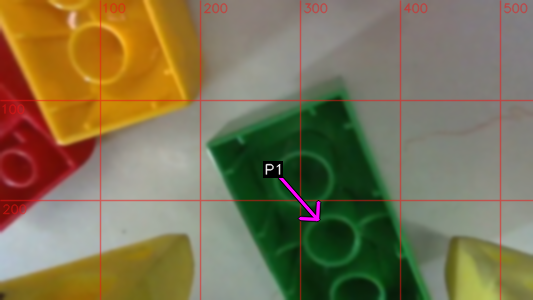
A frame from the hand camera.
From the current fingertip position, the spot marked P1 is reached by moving 0.0 in left, 0.5 in up and 0.1 in back.
